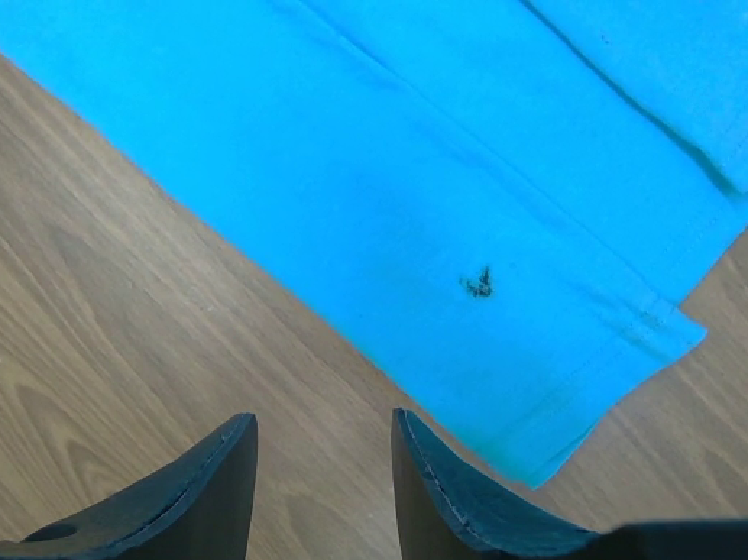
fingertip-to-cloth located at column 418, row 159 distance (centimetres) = 11.9
